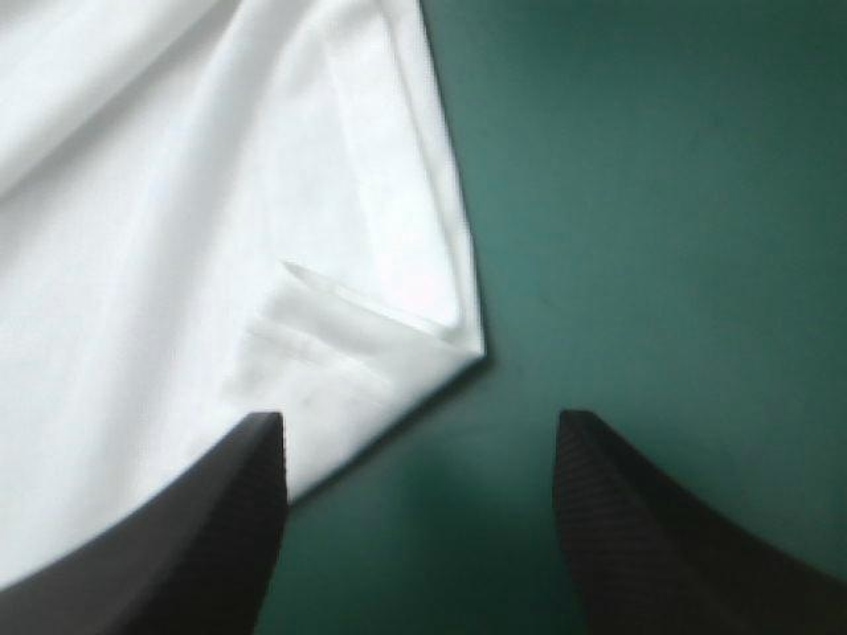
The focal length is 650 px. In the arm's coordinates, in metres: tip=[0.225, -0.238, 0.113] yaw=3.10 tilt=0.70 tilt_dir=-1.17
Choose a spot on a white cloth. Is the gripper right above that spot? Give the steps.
White cloth: at (233, 230)
Going straight down, the gripper lands at: (482, 455)
Offset right in the picture: about -0.073 m
Offset up in the picture: about 0.067 m
Picture right, in the arm's axes = (cos(yaw), sin(yaw)) = (cos(3.10), sin(3.10)) = (-0.999, 0.042)
Picture up, in the arm's axes = (-sin(yaw), cos(yaw)) = (-0.042, -0.999)
Move = offset right * picture right + offset up * picture up = -0.073 * (-0.999, 0.042) + 0.067 * (-0.042, -0.999) = (0.070, -0.070) m
Target = tip + move = (0.225, -0.238) + (0.070, -0.070) = (0.295, -0.308) m
Length of the move = sqrt(0.070^2 + (-0.070)^2) = 0.099 m
Lined up (within 0.02 m)? 0.099 >= 0.02, so no
